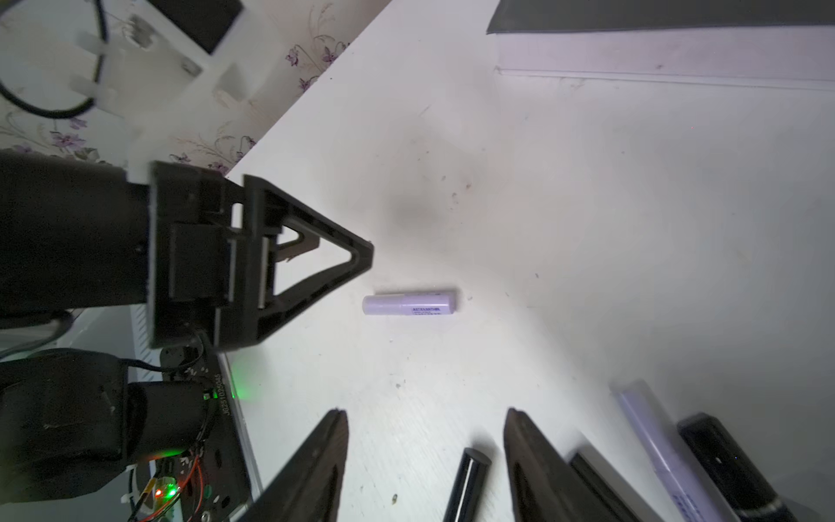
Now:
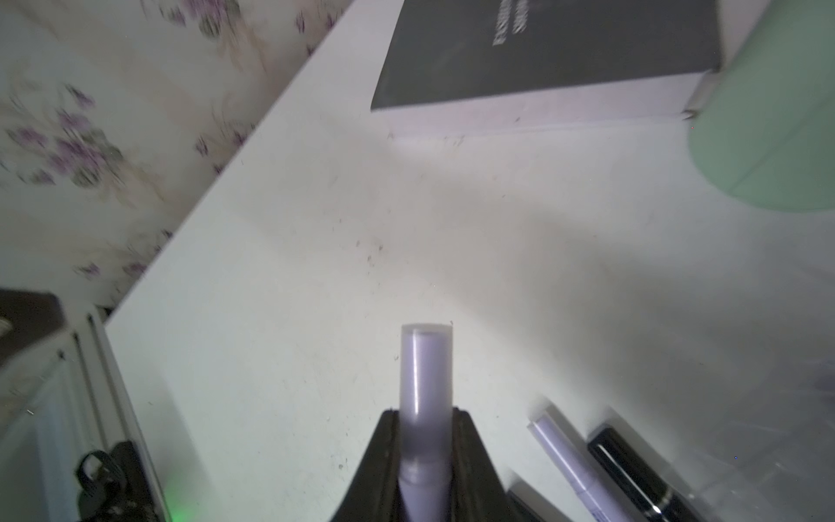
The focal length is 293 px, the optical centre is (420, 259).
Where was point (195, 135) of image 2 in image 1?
[290, 42]
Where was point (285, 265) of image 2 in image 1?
[364, 187]
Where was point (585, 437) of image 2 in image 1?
[675, 421]
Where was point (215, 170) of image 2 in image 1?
[302, 85]
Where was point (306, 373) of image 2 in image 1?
[374, 294]
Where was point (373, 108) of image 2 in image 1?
[490, 32]
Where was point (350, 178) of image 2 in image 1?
[445, 109]
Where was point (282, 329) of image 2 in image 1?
hidden
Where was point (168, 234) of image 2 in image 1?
[251, 141]
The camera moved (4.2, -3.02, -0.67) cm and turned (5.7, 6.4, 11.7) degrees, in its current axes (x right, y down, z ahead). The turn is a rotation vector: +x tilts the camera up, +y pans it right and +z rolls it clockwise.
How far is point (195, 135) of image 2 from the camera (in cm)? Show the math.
In image 1: (290, 42)
Lens distortion: small, but non-square pixels can throw off triangulation
Depth by eye ≈ 42.3 cm
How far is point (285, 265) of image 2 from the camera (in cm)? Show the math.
In image 1: (364, 187)
Lens distortion: small
Without the rotation = (364, 187) rotated by (-5.7, -6.4, -11.7) degrees = (320, 232)
Shift in x = 320 − 285 = 35 px
Pixels from centre = 320 − 420 = -100 px
Depth = (focal length × move right − pixels from centre × move ahead) / shift = (293 × 4.2 − (-100) × (-0.67)) / 35 = (1230.6 − 67) / 35 = 1163.6 / 35 = 33.2 cm
